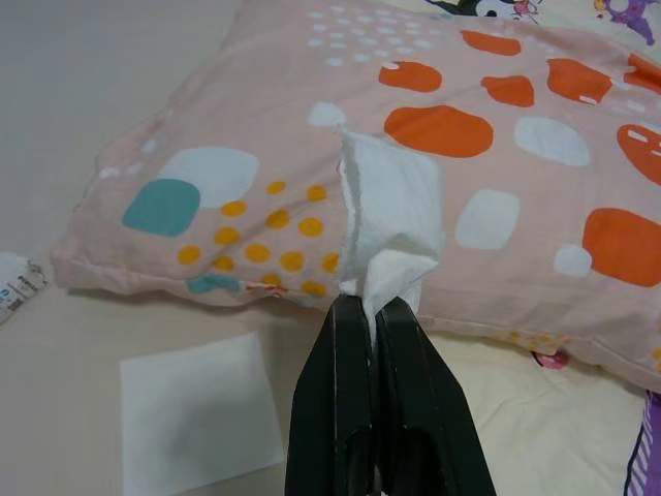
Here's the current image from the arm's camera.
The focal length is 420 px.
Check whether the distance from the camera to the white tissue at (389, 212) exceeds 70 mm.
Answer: yes
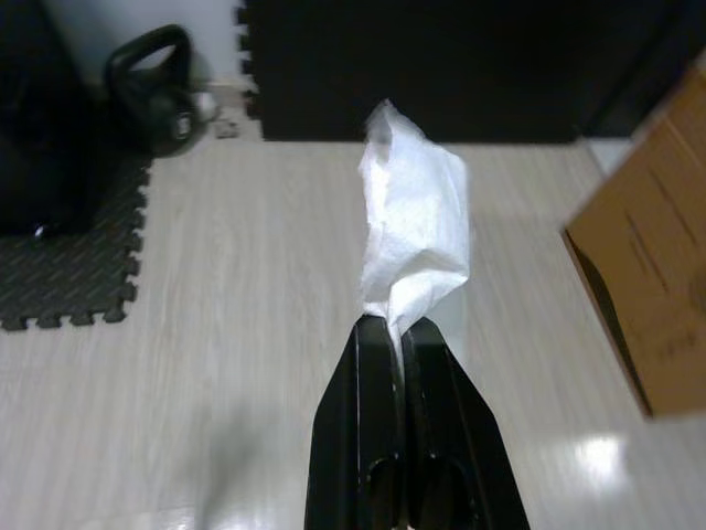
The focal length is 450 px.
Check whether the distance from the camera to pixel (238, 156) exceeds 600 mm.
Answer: yes
